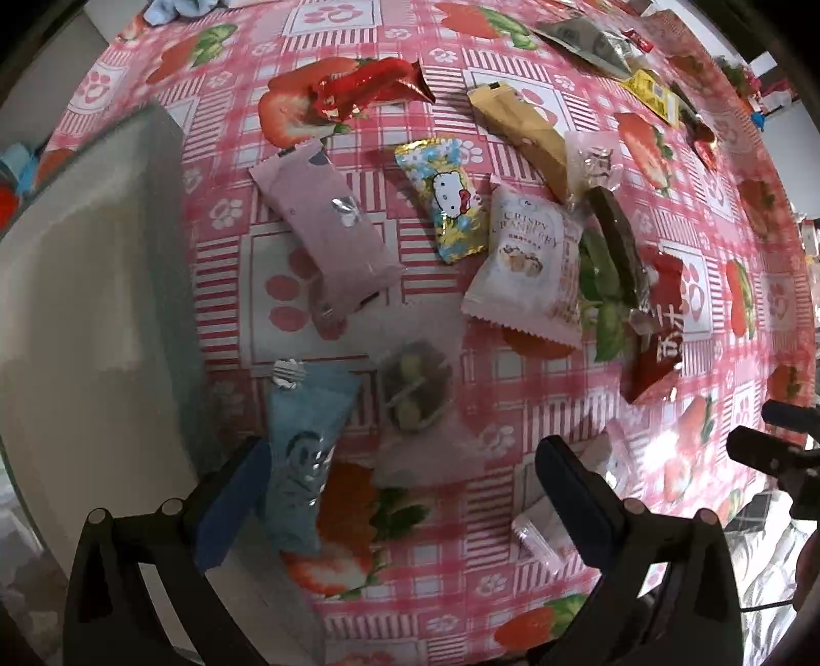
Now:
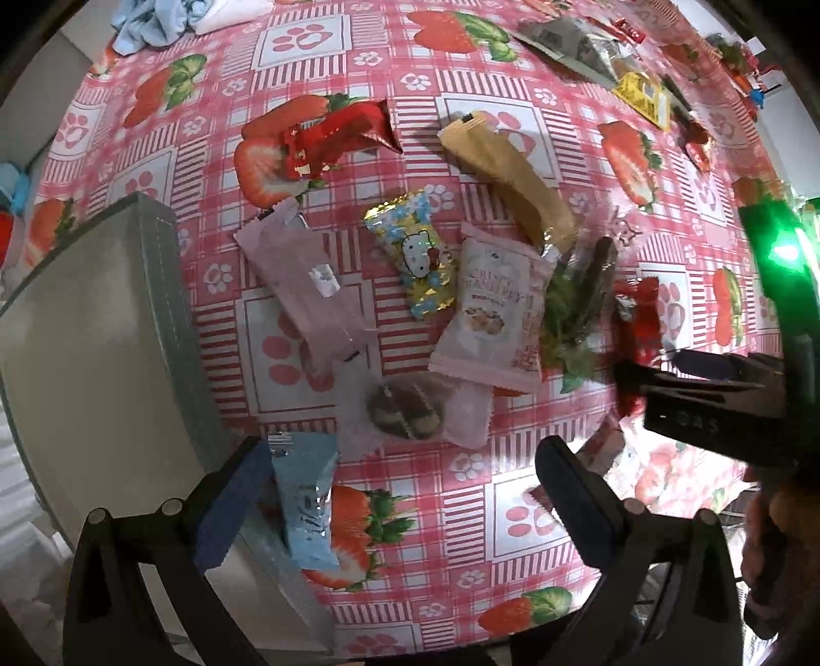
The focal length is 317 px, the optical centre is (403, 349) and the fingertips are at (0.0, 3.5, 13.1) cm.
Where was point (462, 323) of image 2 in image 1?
[499, 261]
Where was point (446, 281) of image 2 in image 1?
[477, 226]
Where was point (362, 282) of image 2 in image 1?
[386, 221]
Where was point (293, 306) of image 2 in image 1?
[309, 237]
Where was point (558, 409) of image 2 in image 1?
[593, 379]
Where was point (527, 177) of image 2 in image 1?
[554, 140]
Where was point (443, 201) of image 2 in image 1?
[472, 155]
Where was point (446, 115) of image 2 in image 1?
[472, 85]
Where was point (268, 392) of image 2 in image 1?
[265, 339]
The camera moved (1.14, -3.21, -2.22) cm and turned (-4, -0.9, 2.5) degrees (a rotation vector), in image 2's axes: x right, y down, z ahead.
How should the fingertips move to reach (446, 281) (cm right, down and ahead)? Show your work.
Match in image 1: (477, 226)
Lens distortion: small
Without the rotation = (477, 226) rotated by (4, 0.9, -2.5) degrees = (479, 196)
Shift in y = 196 − 281 = -85 px
Pixels from centre = 196 − 349 = -153 px
Depth = (focal length × move down − pixels from centre × move ahead) ÷ shift = (317 × (-3.21) − (-153) × (-2.22)) ÷ (-85) = (-1017.57 − 339.66) ÷ (-85) = -1357.23 ÷ (-85) = 16.0 cm
Right of the camera = (x − centre x) × depth ÷ focal length = (446 − 403) × 16.0 ÷ 317 = 2.2 cm
Down from the camera = (y − centre y) × depth ÷ focal length = (281 − 349) × 16.0 ÷ 317 = -3.4 cm
From the fingertips = (right, down, depth) − fingertips = (2.2, -3.4, 16.0) − (0.0, 3.5, 13.1) = (2.2, -6.9, 2.9) cm
Between the fingers? no
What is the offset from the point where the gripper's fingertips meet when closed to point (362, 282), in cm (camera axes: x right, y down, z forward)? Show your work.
Match in image 1: (386, 221)
Lens distortion: small
Without the rotation = (386, 221) rotated by (4, 0.9, -2.5) degrees = (384, 195)
Shift in y = 195 − 282 = -87 px
Pixels from centre = 195 − 349 = -154 px
Depth = (focal length × move down − pixels from centre × move ahead) ÷ shift = (317 × (-3.21) − (-154) × (-2.22)) ÷ (-87) = (-1017.57 − 341.88) ÷ (-87) = -1359.45 ÷ (-87) = 15.6 cm
Right of the camera = (x − centre x) × depth ÷ focal length = (362 − 403) × 15.6 ÷ 317 = -2.0 cm
Down from the camera = (y − centre y) × depth ÷ focal length = (282 − 349) × 15.6 ÷ 317 = -3.3 cm
From the fingertips = (right, down, depth) − fingertips = (-2.0, -3.3, 15.6) − (0.0, 3.5, 13.1) = (-2.0, -6.8, 2.5) cm
Between the fingers? no
